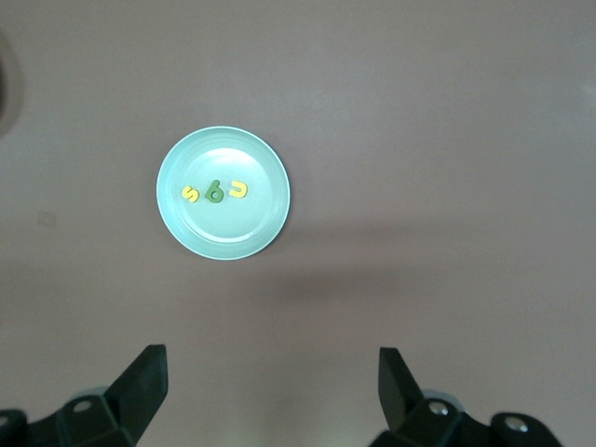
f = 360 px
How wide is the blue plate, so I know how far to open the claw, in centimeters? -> 19.8
